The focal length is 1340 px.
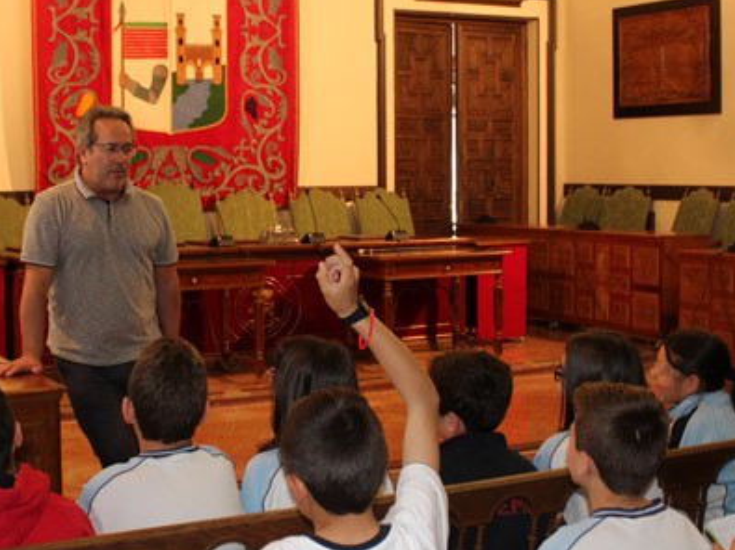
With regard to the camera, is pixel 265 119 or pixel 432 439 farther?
pixel 265 119

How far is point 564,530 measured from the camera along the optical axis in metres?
2.33

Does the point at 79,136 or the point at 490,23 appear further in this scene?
the point at 490,23

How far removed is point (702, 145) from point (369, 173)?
2.75 meters

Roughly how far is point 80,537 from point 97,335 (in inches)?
75.2

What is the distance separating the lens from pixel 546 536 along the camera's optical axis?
2900 millimetres

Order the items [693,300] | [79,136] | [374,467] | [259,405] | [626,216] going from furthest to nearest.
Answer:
1. [626,216]
2. [693,300]
3. [259,405]
4. [79,136]
5. [374,467]

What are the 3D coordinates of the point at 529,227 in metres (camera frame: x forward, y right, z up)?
(11.34, 1.37, 0.40)

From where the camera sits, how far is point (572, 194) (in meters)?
12.1

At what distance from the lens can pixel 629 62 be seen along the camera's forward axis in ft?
37.8

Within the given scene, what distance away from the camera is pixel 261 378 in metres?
8.75

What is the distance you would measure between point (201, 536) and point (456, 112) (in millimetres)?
9899

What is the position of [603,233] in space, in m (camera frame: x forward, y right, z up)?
(10.48, 1.85, 0.33)

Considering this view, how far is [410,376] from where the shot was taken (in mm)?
2378

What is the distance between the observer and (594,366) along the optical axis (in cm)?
340

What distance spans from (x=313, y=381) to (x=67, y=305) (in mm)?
1423

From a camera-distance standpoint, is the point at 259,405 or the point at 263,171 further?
the point at 263,171

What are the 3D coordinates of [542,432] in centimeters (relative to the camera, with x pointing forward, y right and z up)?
(711, 93, -84)

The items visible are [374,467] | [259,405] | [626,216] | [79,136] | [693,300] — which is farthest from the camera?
[626,216]

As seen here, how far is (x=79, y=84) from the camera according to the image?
1007 cm

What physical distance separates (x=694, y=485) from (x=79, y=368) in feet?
6.37

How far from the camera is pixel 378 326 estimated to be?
2.42 meters

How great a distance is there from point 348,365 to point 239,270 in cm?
583
